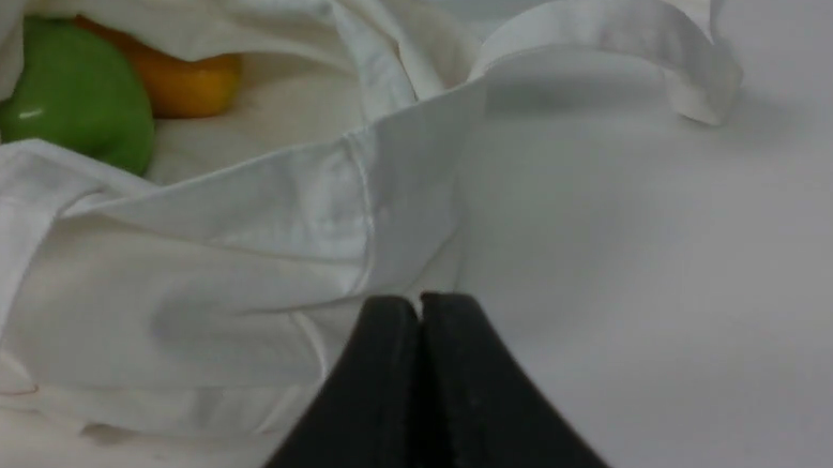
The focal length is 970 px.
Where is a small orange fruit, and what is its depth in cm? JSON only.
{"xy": [193, 88], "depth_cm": 41.2}
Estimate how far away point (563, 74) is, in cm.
45.2
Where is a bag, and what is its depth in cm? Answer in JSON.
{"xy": [89, 293], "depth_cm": 26.0}
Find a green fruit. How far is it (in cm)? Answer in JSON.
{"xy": [74, 106], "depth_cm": 35.2}
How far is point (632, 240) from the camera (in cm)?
35.8
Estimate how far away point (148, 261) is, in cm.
26.6
